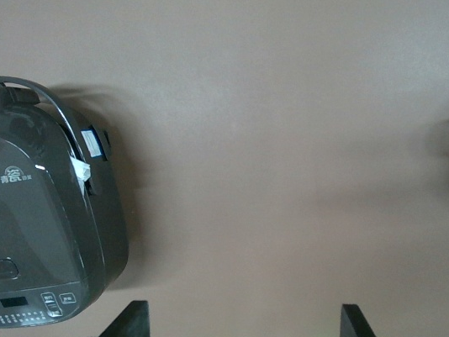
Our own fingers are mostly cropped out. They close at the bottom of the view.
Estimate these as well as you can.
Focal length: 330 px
Question: For the fingertips to meet the cooker at (x=45, y=219), what sideways, vertical and forward/back shift is required? Answer in a sentence.
Answer: Shift 303 mm to the left, 6 mm up and 296 mm forward.

